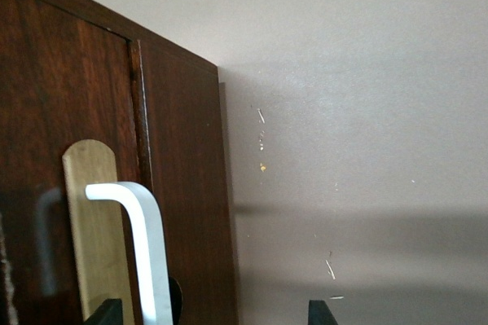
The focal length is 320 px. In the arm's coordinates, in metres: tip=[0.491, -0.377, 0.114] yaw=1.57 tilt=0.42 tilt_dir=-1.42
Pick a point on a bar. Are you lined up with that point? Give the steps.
Bar: at (154, 283)
Going straight down, the gripper lands at: (281, 239)
Gap right in the image ≈ -0.014 m
Gap up in the image ≈ 0.025 m, after correcting for the viewing angle (in raw pixels, the point is below the landing spot)
Image right, in the arm's axes = (cos(yaw), sin(yaw)) = (cos(1.57), sin(1.57)) = (0.001, 1.000)
Image up, in the arm's axes = (-sin(yaw), cos(yaw)) = (-1.000, 0.001)
Move = gap right × image right + gap up × image up = -0.014 × (0.001, 1.000) + 0.025 × (-1.000, 0.001) = (-0.025, -0.014) m
Goal = tip + move = (0.491, -0.377) + (-0.025, -0.014) = (0.466, -0.391) m
Length of the move = √((-0.025)² + (-0.014)²) = 0.029 m
Lined up (within 0.02 m)? 0.029 ≥ 0.02, so no
